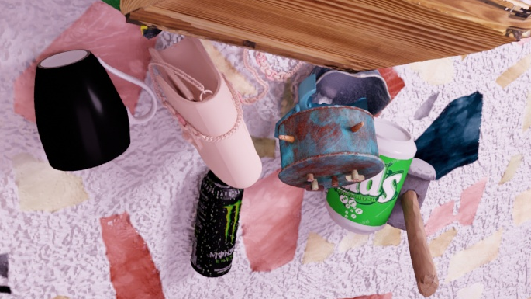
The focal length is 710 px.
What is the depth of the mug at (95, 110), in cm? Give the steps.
Edge pixels: (33, 107), (157, 107)
True span ≈ 12.1 cm
Span in pixels = 157 − 33 = 124 px
Depth = focal length × true span / span in pixels = 710 × 12.1 / 124 = 69.3 cm
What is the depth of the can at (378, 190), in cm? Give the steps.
Edge pixels: (406, 131), (342, 226)
True span ≈ 15.3 cm
Span in pixels = √((406 − 342)² + (226 − 131)²) = 115 px
Depth = focal length × true span / span in pixels = 710 × 15.3 / 115 = 94.5 cm
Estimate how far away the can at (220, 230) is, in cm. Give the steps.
Edge pixels: (217, 177), (202, 275)
True span ≈ 12.2 cm
Span in pixels = √((217 − 202)² + (275 − 177)²) = 99 px
Depth = focal length × true span / span in pixels = 710 × 12.2 / 99 = 87.5 cm
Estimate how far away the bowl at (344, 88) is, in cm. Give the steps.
Edge pixels: (300, 84), (391, 97)
True span ≈ 11.0 cm
Span in pixels = √((391 − 300)² + (97 − 84)²) = 92 px
Depth = focal length × true span / span in pixels = 710 × 11.0 / 92 = 84.9 cm
